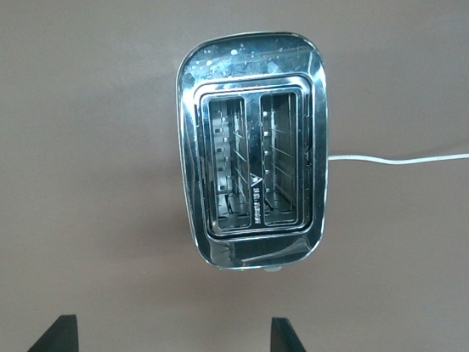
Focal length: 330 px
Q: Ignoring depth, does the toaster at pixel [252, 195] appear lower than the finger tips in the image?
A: no
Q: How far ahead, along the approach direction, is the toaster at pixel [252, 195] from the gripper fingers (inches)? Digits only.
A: 7.8
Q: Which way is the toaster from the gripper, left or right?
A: right
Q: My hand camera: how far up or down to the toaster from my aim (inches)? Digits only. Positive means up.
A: +1.9
